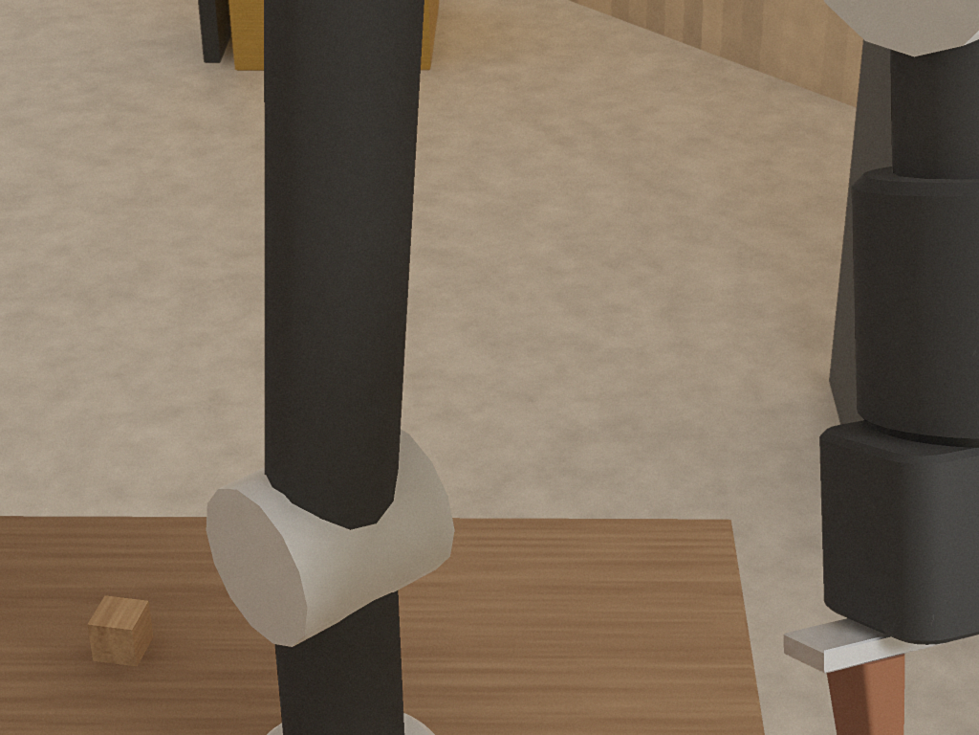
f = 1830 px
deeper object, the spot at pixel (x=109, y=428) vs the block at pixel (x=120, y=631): spot at pixel (x=109, y=428)
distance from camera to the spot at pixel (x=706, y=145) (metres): 3.38
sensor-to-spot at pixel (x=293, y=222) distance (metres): 0.61
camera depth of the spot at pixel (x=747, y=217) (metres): 3.12
